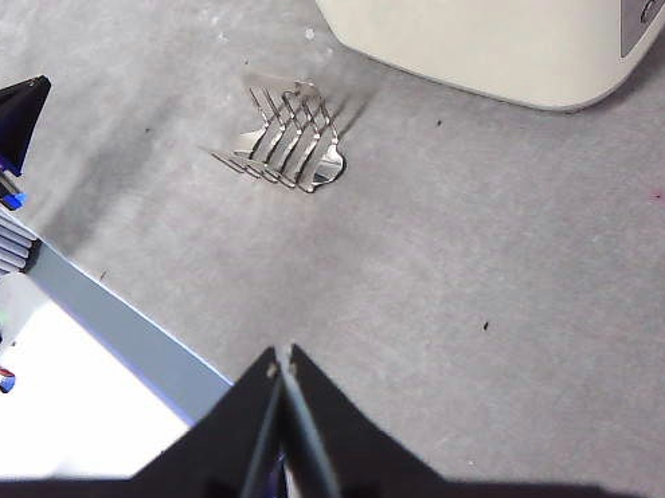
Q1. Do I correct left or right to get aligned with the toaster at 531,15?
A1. Right!

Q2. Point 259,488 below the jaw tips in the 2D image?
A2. Yes

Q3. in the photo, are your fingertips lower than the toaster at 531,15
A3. Yes

